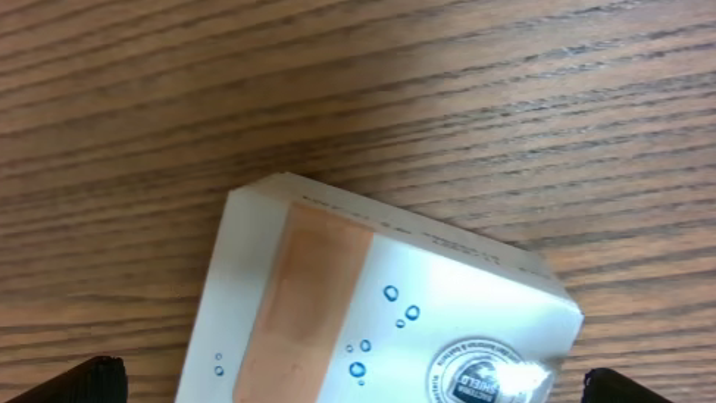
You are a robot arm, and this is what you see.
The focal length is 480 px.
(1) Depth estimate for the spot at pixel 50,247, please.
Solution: Its depth is about 15 centimetres.
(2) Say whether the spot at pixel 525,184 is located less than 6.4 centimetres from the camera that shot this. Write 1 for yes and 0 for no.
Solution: 0
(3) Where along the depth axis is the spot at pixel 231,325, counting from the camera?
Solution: It's 11 centimetres away.
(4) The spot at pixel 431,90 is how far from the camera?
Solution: I'd estimate 13 centimetres.
